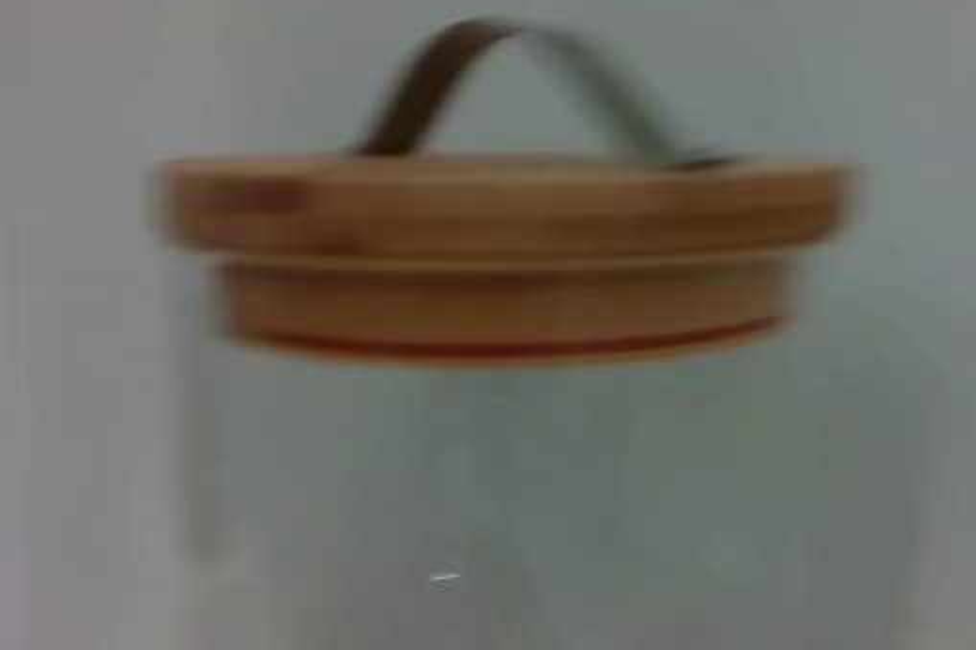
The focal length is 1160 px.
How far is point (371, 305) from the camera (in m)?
0.238
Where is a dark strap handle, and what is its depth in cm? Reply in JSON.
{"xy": [603, 85], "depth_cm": 41.8}
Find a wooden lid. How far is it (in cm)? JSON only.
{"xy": [380, 252], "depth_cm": 22.8}
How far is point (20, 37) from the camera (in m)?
0.559
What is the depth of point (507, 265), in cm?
21.9
